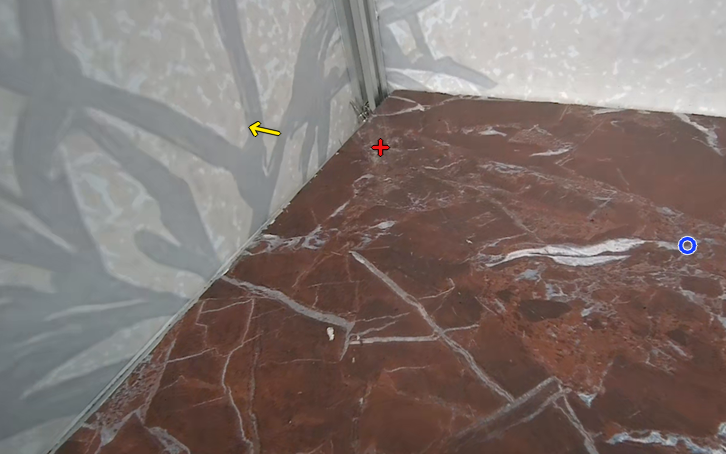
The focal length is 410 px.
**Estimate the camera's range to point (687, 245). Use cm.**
22.5 cm

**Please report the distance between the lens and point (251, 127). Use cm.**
38.4 cm

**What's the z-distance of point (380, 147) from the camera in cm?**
37.5 cm

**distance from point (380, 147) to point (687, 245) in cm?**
24.8 cm

